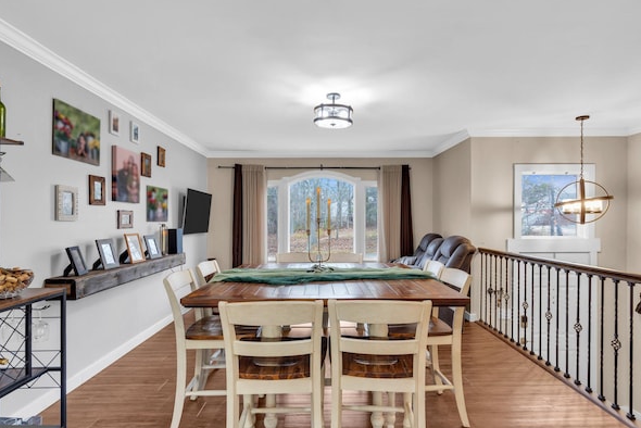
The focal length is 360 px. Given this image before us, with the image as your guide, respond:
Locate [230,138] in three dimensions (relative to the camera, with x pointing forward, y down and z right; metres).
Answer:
(5.33, -1.10, -1.30)

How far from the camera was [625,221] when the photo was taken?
15.8ft

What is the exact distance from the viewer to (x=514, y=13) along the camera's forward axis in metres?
2.07

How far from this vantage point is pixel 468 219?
4.82m

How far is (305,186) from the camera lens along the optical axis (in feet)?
21.1

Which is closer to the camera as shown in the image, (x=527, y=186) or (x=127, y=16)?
(x=127, y=16)

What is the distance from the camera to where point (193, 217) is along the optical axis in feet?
17.8

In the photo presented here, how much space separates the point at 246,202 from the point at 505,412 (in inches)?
190

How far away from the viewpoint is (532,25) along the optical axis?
7.21ft

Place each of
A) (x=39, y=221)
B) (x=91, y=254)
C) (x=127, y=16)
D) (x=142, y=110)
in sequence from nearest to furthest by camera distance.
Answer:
(x=127, y=16) < (x=39, y=221) < (x=91, y=254) < (x=142, y=110)

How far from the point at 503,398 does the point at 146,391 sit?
2725 millimetres

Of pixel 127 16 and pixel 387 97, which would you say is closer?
pixel 127 16

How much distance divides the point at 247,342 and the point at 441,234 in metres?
4.70

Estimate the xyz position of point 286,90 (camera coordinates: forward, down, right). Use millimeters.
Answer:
(3307, -1112, -307)

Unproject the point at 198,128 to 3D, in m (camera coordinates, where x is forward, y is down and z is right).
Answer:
(4.82, -1.12, -1.60)

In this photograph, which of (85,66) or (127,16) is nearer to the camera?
(127,16)

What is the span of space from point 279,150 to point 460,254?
3377 mm

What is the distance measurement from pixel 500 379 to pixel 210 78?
3.48 metres

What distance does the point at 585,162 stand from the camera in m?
4.82

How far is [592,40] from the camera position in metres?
2.38

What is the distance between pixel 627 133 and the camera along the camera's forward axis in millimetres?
4765

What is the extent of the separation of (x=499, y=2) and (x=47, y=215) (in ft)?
10.6

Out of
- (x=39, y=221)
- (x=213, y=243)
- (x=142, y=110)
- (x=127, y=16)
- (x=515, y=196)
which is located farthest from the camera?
(x=213, y=243)
